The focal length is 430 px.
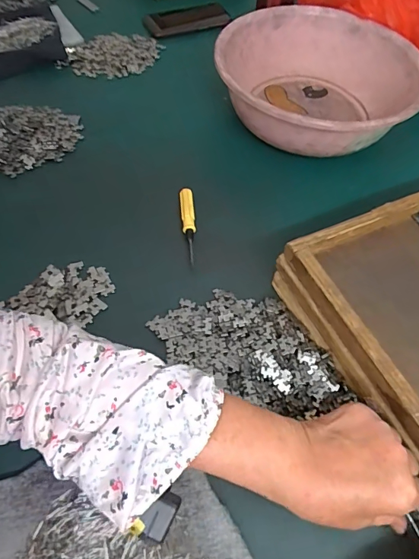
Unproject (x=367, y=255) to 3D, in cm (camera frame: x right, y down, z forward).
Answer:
(16.4, -2.6, 44.6)

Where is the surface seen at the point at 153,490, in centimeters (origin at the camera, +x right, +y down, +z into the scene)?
(-3.7, 14.0, 28.9)

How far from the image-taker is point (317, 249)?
1.432 ft

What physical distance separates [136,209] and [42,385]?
1.203 ft

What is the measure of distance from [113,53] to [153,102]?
120 millimetres

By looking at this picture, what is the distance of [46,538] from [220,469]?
0.149m

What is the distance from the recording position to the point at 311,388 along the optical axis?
40.8cm

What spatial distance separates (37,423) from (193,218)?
31.1 centimetres

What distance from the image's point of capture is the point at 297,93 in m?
0.717

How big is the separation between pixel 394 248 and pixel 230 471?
11.31 inches

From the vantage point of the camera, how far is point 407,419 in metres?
0.344

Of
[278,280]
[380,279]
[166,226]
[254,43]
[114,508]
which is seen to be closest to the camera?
[114,508]

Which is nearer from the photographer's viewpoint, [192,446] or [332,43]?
[192,446]

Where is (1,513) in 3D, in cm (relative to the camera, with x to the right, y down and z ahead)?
(-16.5, 18.5, 34.2)

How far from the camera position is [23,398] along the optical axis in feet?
0.924

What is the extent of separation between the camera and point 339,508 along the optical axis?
30.0cm

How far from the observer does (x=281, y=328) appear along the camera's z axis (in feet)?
1.448

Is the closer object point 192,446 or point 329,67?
point 192,446

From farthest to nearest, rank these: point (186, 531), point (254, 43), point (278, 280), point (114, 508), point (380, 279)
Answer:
point (254, 43) > point (278, 280) > point (380, 279) > point (186, 531) > point (114, 508)

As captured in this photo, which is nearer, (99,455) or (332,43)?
(99,455)

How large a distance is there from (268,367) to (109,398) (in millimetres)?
176

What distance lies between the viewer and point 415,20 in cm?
68.4

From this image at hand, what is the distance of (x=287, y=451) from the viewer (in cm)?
30.8
